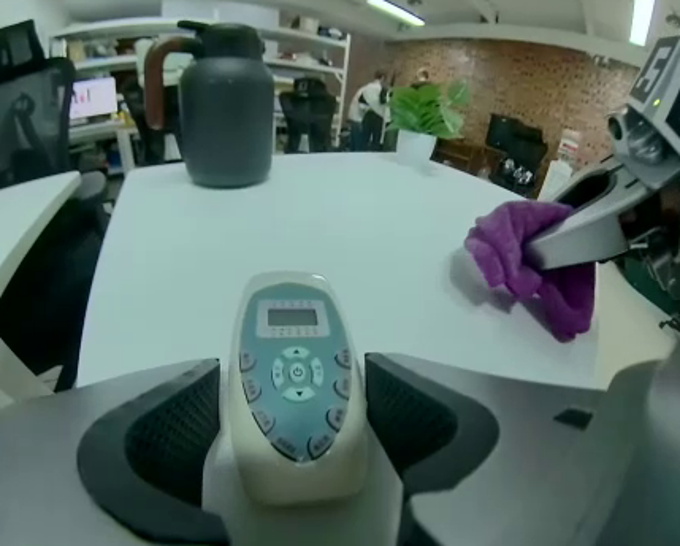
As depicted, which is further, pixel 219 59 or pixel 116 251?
pixel 219 59

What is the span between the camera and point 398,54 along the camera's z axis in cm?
346.5

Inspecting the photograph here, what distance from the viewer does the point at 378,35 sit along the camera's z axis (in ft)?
10.335

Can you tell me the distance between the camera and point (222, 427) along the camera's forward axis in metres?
0.088

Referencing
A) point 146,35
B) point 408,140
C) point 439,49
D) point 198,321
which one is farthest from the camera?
point 439,49

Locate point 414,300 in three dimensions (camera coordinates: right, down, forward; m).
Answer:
(0.056, 0.021, 0.183)

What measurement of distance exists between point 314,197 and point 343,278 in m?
0.165

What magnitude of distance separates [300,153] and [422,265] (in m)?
2.052

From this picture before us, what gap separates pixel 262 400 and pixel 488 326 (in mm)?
168

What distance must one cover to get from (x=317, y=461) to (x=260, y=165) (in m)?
0.327

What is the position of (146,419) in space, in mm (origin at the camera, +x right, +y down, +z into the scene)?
(-48, 41, 46)

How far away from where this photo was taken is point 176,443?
59 mm

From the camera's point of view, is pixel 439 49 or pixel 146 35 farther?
pixel 439 49

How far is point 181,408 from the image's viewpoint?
0.201ft

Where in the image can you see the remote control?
[295,378]

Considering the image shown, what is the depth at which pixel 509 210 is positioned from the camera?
166mm

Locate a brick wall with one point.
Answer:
[536,92]

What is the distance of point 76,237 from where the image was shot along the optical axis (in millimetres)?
274

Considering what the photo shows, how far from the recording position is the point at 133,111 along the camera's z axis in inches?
33.59
